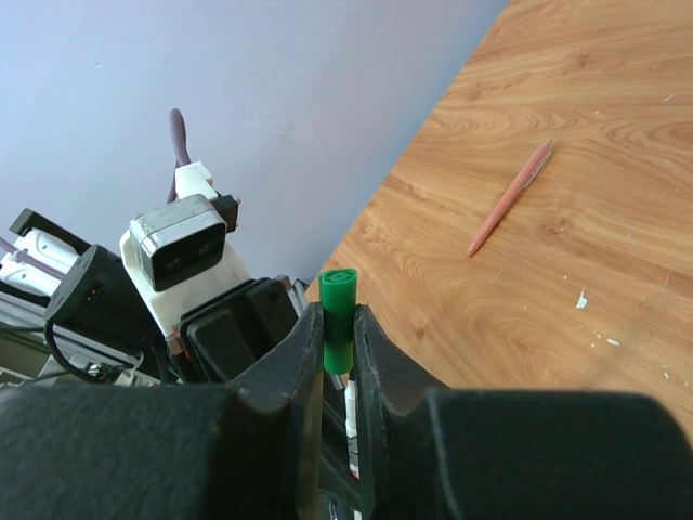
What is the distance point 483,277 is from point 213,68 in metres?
0.54

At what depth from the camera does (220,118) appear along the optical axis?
70.4cm

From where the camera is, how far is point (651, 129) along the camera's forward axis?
344mm

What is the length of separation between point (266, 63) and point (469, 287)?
51.0 cm

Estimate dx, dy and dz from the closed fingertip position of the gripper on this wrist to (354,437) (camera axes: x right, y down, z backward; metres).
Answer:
(0.011, 0.058, -0.033)

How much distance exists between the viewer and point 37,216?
0.46 metres

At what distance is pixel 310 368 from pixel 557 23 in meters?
0.64

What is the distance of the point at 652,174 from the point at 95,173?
745 mm

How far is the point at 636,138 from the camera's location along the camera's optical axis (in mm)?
352

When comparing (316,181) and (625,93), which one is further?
(316,181)

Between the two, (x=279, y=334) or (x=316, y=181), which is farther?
(x=316, y=181)

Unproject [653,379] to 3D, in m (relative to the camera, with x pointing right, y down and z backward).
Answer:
(0.186, 0.073, -0.250)

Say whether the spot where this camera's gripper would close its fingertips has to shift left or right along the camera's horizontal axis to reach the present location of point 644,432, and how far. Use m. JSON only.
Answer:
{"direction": "right", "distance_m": 0.030}

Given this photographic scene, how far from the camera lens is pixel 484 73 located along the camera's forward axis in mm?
647

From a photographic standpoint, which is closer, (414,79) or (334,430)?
(334,430)

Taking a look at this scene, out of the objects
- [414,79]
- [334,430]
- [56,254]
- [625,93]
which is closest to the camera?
[334,430]

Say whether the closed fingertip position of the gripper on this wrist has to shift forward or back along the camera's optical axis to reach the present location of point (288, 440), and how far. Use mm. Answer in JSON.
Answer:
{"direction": "back", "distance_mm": 99}

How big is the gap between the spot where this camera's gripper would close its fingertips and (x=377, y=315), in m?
0.40

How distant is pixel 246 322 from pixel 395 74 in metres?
0.65

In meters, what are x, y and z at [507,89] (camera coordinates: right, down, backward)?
(0.222, -0.228, -0.567)

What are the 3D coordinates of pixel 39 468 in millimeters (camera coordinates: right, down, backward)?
(-22, 15, -30)

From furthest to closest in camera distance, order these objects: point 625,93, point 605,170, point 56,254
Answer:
point 56,254 > point 625,93 > point 605,170

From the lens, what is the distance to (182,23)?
25.43 inches

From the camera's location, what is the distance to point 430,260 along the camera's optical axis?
19.93 inches

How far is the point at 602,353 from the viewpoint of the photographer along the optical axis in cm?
28.2

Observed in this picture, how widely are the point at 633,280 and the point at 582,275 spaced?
0.129ft

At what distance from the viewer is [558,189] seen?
0.40 m
